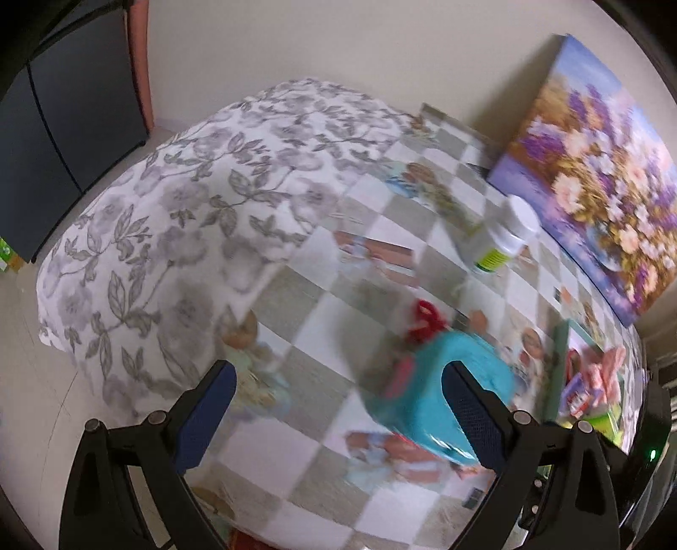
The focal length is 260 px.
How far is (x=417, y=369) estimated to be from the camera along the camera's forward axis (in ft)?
0.504

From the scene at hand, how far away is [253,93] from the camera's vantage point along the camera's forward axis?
58.4cm

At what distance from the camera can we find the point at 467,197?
0.356 m

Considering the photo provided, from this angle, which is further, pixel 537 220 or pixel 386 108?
pixel 386 108

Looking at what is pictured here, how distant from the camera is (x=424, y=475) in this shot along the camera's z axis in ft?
0.609

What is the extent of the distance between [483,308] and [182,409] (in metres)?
0.305

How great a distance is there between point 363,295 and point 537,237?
370 millimetres

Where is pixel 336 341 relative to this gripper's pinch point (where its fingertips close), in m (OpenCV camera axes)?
(-0.001, 0.010, 0.096)

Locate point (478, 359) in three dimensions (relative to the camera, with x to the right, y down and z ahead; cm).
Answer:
(9.3, 4.6, 14.9)

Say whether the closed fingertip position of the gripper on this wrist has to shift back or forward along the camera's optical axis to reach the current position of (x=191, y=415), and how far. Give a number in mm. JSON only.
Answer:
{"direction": "back", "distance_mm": 63}

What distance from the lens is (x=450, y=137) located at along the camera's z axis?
40.9 centimetres

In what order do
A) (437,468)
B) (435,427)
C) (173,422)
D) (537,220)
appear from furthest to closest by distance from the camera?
(537,220)
(437,468)
(435,427)
(173,422)

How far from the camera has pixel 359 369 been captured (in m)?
0.220

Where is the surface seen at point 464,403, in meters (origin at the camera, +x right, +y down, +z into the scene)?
(0.050, 0.045, 0.087)

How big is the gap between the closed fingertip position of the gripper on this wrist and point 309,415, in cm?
9.7

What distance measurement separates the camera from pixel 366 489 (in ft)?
0.572

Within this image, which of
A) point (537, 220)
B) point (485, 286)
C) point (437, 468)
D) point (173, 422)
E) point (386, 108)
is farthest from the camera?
point (386, 108)

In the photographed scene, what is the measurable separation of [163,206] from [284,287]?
0.191 meters

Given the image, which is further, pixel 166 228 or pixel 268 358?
pixel 166 228

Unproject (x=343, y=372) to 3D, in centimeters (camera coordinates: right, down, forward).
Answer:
(0.5, 7.0, 21.6)

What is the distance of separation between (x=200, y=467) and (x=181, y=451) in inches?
6.09

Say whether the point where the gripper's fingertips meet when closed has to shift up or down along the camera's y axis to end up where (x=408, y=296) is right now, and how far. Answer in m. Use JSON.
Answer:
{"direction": "up", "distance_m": 0.029}

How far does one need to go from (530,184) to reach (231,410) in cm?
55.4

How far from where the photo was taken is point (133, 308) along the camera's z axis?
19.9 cm

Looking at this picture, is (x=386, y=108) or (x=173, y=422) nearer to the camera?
(x=173, y=422)

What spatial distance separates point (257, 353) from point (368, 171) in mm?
275

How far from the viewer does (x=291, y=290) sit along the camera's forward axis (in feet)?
0.783
